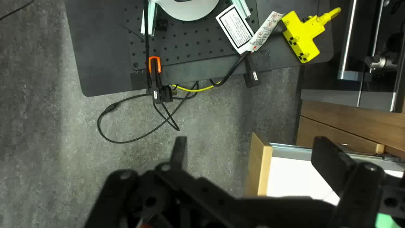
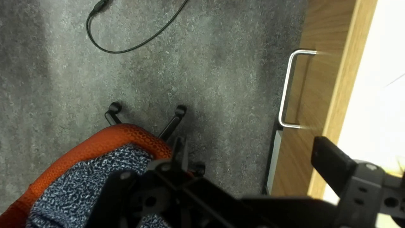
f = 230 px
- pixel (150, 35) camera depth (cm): 106.5
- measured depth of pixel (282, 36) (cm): 98.8
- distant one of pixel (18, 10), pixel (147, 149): pixel (18, 10)
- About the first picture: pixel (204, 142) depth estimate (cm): 131.8
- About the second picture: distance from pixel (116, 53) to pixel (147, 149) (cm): 62.9
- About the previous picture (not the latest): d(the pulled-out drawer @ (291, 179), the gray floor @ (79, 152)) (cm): 132.5
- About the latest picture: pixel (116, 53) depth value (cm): 111.5
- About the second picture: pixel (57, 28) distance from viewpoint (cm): 112.6
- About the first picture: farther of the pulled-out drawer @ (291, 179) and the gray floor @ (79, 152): gray floor
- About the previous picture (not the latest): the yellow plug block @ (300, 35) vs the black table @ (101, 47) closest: yellow plug block
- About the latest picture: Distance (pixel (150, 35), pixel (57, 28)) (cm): 47.3
